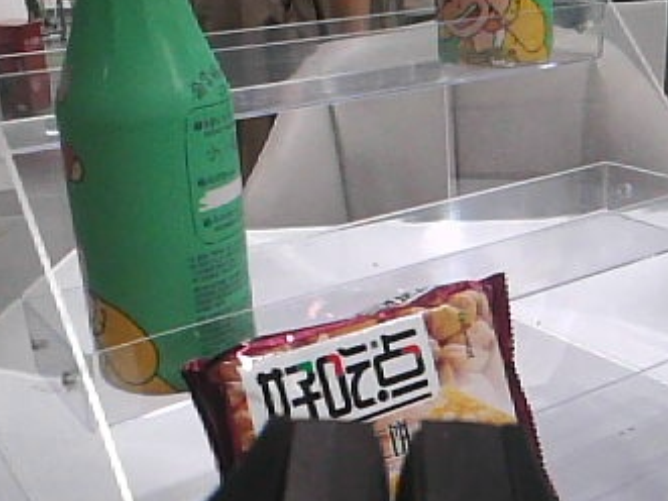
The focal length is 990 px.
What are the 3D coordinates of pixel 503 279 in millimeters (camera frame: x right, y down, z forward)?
(73, 13, 419)

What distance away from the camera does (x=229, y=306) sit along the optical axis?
38.9 cm

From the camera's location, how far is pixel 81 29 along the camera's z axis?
364 millimetres

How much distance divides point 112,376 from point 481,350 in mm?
147

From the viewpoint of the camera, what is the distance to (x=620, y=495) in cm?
46.8

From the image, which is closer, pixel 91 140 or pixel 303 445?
pixel 303 445

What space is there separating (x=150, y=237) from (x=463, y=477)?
0.930 ft

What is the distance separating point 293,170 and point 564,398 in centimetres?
56.4

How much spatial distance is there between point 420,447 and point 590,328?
0.58m

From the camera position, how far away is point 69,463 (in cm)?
55.2

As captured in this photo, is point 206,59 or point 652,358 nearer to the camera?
point 206,59

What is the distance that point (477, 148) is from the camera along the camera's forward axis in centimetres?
116.2

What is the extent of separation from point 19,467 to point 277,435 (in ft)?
1.57

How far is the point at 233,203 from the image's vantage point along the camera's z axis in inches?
15.13

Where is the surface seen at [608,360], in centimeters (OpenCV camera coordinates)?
(17.3, 6.9, 61.5)

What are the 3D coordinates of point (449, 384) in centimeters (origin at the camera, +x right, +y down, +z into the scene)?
(4.6, 5.3, 38.9)

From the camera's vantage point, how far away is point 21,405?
62.6 cm

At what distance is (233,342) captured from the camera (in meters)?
0.39

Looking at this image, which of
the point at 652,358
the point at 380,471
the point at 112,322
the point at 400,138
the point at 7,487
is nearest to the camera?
the point at 380,471

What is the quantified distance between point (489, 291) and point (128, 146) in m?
0.16

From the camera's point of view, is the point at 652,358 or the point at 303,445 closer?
the point at 303,445

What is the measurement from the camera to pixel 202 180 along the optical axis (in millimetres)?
370

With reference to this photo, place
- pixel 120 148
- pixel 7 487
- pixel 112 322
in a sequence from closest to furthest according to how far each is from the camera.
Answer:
pixel 120 148, pixel 112 322, pixel 7 487
